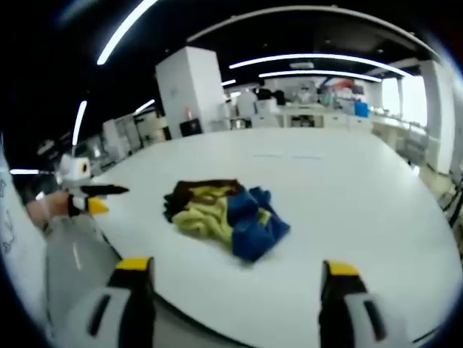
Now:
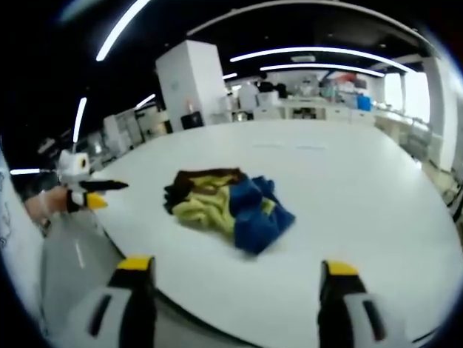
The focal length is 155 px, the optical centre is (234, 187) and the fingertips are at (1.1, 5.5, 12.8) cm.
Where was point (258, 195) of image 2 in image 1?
[255, 206]
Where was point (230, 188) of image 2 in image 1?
[228, 199]
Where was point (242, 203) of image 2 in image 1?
[239, 213]
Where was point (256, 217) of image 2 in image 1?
[252, 227]
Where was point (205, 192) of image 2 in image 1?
[204, 202]
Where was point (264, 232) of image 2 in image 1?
[260, 242]
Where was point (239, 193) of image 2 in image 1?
[236, 205]
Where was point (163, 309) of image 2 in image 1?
[162, 313]
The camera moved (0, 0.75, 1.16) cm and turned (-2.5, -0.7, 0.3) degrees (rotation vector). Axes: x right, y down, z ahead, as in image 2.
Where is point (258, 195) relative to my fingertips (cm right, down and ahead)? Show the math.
Match in image 1: (255, 206)
Lens distortion: small
Without the rotation = (255, 206) rotated by (2.5, 0.7, -0.3) degrees = (257, 199)
Parallax in y = 199 - 195 = 4 px, too small to triangulate
Depth ≈ 25.7 cm
Right of the camera = (x - centre x) * depth / focal length = (258 - 234) * 25.7 / 155 = 4.0 cm
Down from the camera = (y - centre y) * depth / focal length = (195 - 187) * 25.7 / 155 = 1.3 cm
Offset = (right, down, depth) - fingertips = (4.0, 1.3, 25.7) - (1.1, 5.5, 12.8) = (2.9, -4.2, 12.9) cm
If I closed now, would that point be between the fingertips? no
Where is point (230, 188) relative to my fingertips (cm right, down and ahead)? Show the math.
Match in image 1: (228, 199)
Lens distortion: small
Without the rotation = (228, 199) rotated by (2.5, 0.7, -0.3) degrees = (230, 192)
Parallax in y = 192 - 188 = 4 px, too small to triangulate
Depth ≈ 26.7 cm
Right of the camera = (x - centre x) * depth / focal length = (230 - 234) * 26.7 / 155 = -0.7 cm
Down from the camera = (y - centre y) * depth / focal length = (188 - 187) * 26.7 / 155 = 0.2 cm
Offset = (right, down, depth) - fingertips = (-0.7, 0.2, 26.7) - (1.1, 5.5, 12.8) = (-1.8, -5.3, 13.9) cm
If I closed now, would that point be between the fingertips? no
